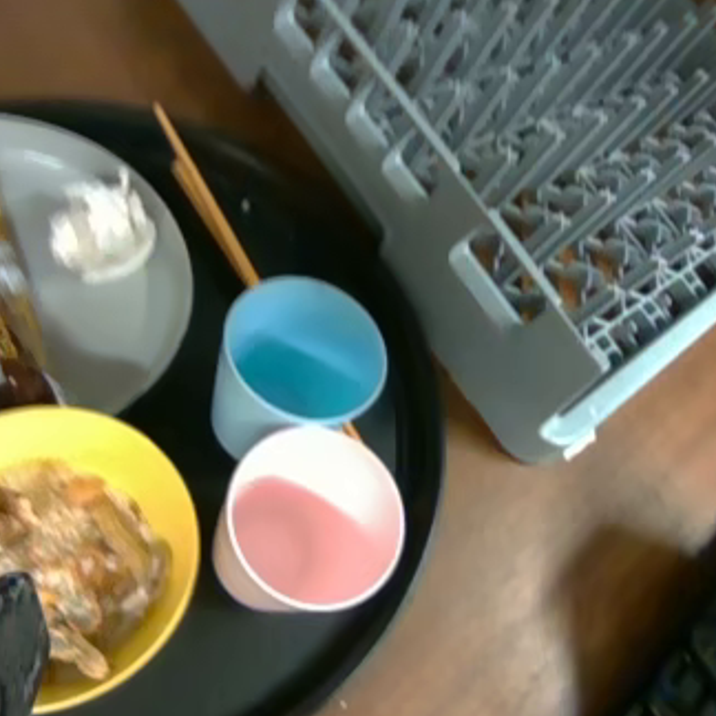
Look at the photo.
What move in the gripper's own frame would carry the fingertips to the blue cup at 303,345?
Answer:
left by 4.7 centimetres; down by 8.5 centimetres; forward by 26.3 centimetres
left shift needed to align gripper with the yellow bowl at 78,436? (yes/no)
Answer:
yes
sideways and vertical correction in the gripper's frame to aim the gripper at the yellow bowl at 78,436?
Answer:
left by 14.3 centimetres; down by 10.1 centimetres
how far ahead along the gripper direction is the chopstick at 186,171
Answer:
36.4 centimetres
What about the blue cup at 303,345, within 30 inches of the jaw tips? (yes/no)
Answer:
yes
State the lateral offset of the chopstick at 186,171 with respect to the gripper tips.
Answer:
left by 12.6 centimetres
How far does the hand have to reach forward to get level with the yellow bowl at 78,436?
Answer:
20.2 centimetres
